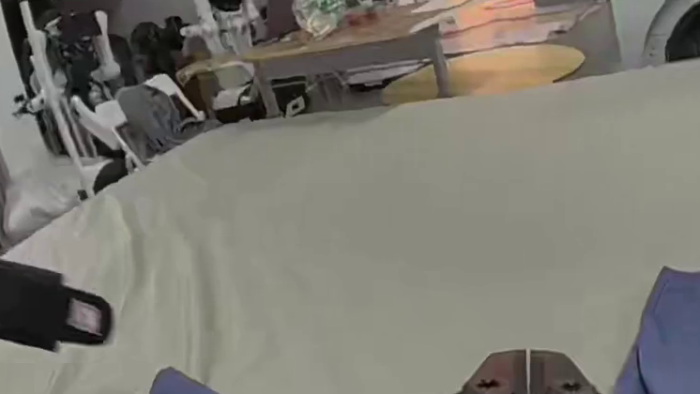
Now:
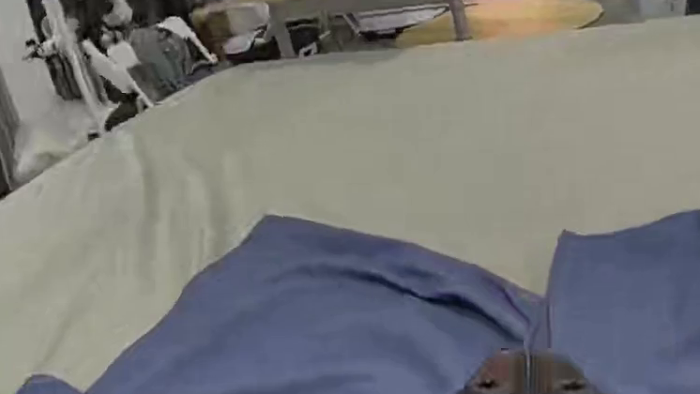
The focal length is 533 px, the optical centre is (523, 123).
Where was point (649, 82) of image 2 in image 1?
[626, 138]
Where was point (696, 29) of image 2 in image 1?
[678, 76]
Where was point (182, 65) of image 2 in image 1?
[170, 123]
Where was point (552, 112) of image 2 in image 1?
[529, 173]
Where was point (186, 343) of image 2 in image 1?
out of view
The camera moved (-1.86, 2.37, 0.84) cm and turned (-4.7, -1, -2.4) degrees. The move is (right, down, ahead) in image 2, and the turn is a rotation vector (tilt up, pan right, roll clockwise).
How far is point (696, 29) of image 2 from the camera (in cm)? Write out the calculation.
Same point in image 1: (678, 76)
Lens distortion: too large to triangulate
Estimated depth ≈ 94.4 cm
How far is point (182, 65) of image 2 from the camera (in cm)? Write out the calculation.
Same point in image 1: (170, 123)
Lens distortion: too large to triangulate
Estimated depth ≈ 202.0 cm
